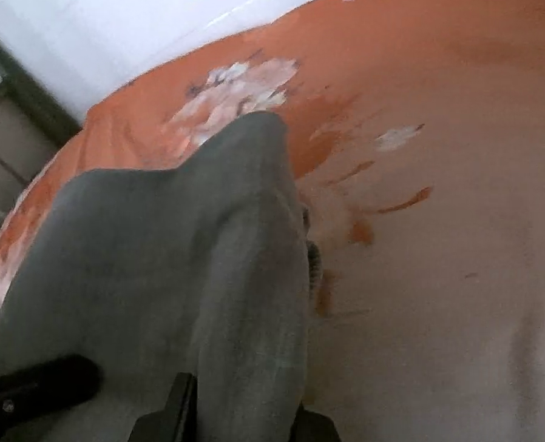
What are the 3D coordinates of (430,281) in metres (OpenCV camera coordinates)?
(0.075, 0.026, 0.163)

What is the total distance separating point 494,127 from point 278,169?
0.17m

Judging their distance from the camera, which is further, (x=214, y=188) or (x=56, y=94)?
(x=56, y=94)

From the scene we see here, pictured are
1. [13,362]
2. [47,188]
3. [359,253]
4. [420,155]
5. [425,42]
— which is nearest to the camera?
[13,362]

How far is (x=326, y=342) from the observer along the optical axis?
0.17 m

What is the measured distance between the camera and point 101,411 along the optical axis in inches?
4.58

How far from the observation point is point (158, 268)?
0.513 ft

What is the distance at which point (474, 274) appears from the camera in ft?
0.51

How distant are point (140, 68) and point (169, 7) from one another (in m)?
0.18

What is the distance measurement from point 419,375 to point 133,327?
12.3 centimetres

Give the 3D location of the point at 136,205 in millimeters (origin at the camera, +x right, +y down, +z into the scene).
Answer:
(-67, -9, 178)

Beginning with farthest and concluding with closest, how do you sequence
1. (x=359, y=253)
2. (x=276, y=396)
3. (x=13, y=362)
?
(x=359, y=253), (x=13, y=362), (x=276, y=396)

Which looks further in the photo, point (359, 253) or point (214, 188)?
point (359, 253)

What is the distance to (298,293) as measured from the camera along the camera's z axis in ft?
0.37

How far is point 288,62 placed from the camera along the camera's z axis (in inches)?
19.64

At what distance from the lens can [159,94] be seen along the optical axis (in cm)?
65.8

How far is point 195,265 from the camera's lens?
0.478 feet

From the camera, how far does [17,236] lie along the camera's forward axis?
21.96 inches

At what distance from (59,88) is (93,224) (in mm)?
910

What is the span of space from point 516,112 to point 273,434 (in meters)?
0.25

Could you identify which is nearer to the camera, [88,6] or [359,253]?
[359,253]

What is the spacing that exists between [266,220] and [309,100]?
0.30 metres

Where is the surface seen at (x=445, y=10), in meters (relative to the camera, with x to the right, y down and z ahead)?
(0.213, -0.267, 0.370)
